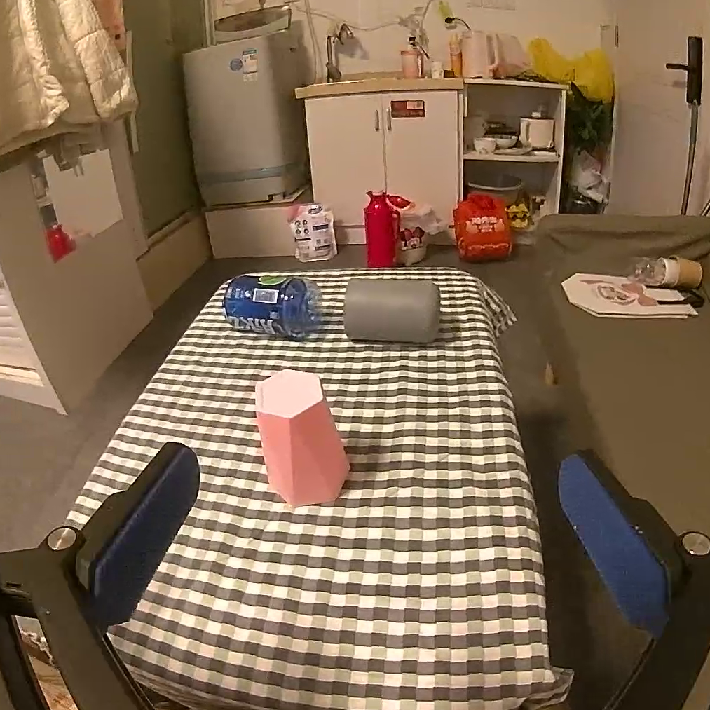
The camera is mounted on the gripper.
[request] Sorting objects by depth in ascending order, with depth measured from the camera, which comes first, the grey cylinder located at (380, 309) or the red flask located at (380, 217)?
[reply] the grey cylinder
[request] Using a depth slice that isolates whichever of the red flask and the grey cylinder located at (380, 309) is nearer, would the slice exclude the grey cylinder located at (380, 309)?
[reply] no
